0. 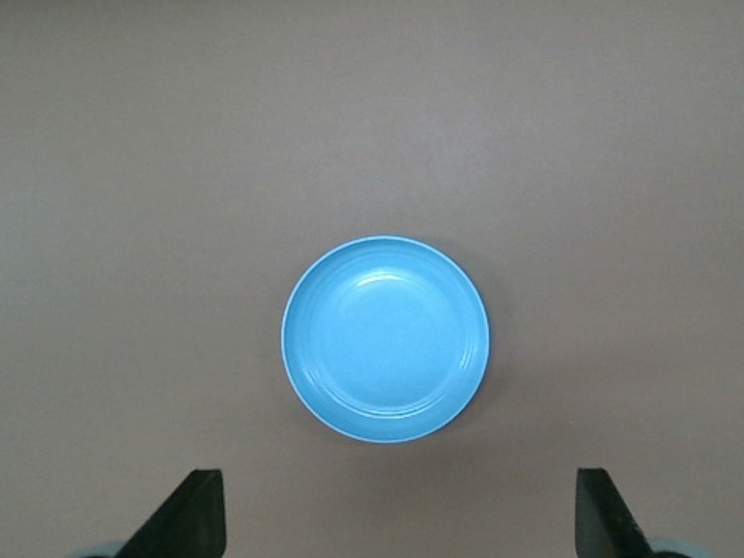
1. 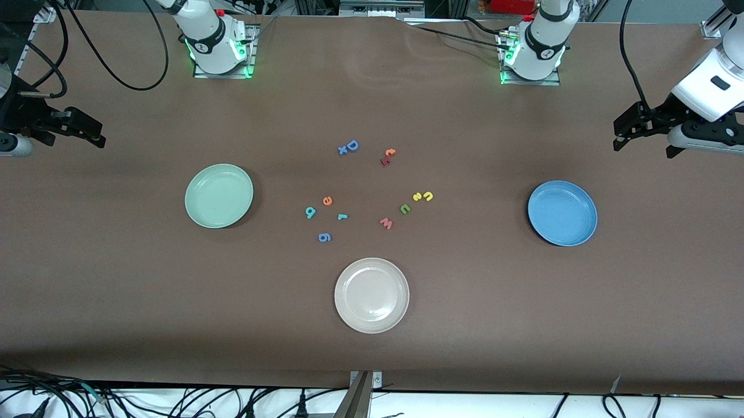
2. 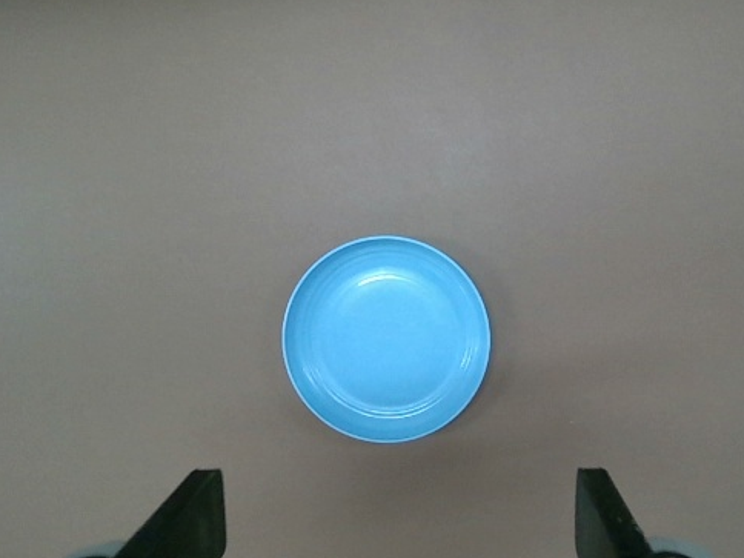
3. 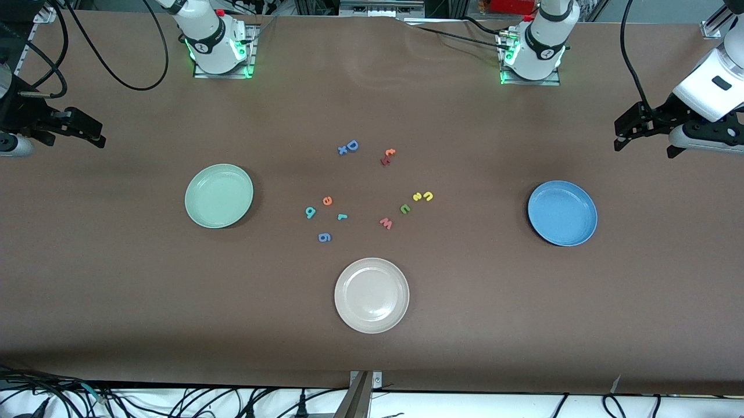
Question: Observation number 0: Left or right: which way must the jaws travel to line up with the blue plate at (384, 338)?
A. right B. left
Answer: B

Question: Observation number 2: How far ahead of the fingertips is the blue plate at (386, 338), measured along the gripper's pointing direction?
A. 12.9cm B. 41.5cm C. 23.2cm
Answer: B

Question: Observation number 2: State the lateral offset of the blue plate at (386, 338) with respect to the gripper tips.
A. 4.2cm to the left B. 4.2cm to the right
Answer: A

